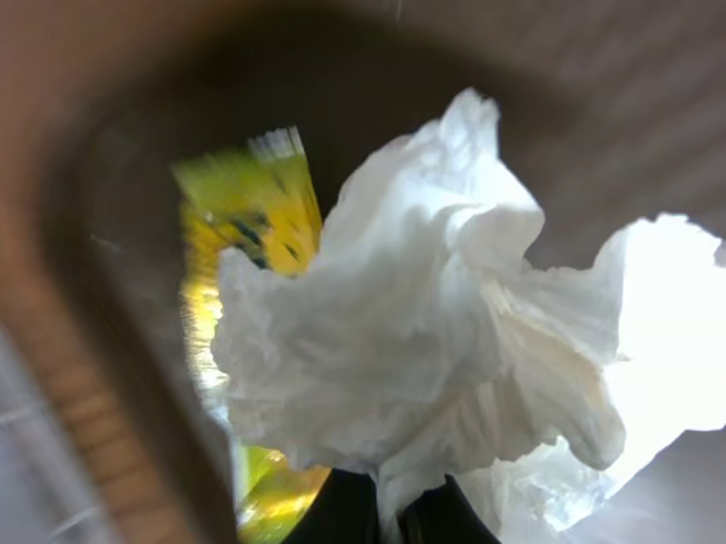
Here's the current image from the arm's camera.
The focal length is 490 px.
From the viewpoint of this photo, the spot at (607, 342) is 3.4in away.
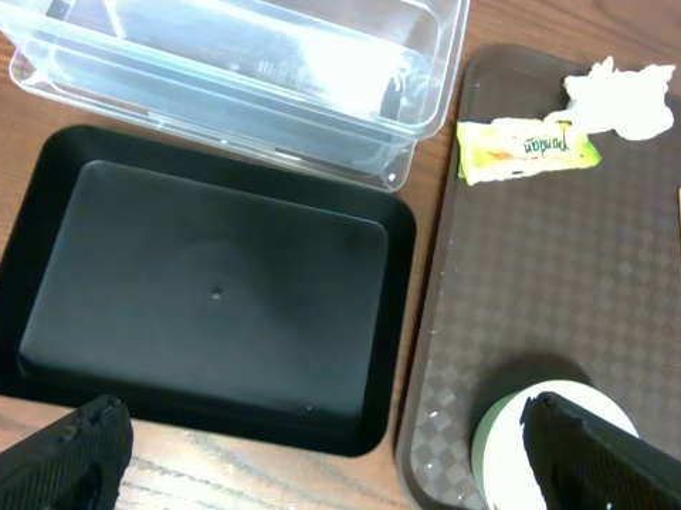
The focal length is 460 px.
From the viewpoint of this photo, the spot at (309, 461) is 12.9in away.
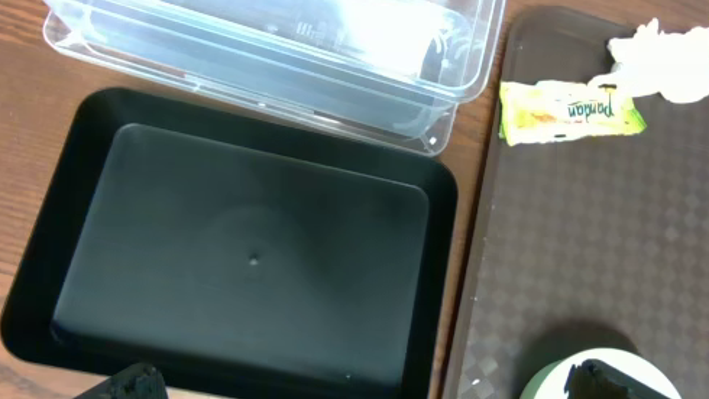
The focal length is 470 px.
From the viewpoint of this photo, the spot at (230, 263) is 13.5in away.
